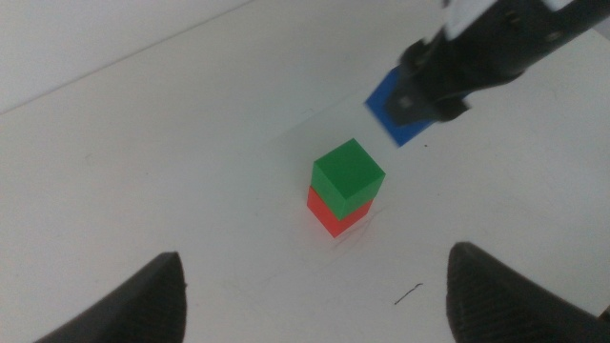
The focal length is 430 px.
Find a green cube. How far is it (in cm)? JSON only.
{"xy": [348, 175], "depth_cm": 39.1}
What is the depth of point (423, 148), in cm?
54.9
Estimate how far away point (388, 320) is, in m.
0.439
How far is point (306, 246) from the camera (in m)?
0.482
